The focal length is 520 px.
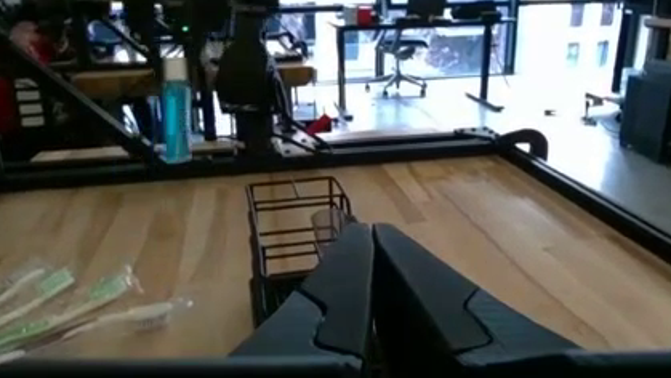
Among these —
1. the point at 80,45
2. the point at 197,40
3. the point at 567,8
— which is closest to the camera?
the point at 197,40

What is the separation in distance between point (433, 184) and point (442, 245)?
164 millimetres

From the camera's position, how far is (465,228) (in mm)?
562

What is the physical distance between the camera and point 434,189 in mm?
666

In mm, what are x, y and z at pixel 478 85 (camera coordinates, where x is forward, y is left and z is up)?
(4387, -1207, 879)

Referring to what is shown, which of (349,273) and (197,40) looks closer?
(349,273)

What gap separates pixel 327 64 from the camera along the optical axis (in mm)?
4220

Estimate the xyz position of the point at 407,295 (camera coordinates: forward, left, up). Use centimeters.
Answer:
(7.8, -1.1, -1.6)

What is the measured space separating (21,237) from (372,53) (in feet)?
12.726

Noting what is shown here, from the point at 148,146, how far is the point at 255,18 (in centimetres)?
25.5

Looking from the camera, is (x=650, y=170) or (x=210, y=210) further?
(x=650, y=170)

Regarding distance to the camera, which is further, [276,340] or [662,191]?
[662,191]

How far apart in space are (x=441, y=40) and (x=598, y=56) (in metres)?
1.446

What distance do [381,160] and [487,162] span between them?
15.4 cm

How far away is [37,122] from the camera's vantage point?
1677 millimetres

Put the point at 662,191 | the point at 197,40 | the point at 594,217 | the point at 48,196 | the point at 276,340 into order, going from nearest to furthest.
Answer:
the point at 276,340, the point at 197,40, the point at 594,217, the point at 48,196, the point at 662,191

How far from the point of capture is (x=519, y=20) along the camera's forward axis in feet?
14.786

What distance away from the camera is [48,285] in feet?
1.505

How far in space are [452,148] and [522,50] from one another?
13.956ft

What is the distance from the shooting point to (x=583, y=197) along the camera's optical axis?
0.609 meters

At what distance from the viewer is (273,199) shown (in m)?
0.648

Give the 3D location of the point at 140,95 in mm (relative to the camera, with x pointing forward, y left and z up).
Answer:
(1650, 628, 301)

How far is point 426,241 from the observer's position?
0.536 metres
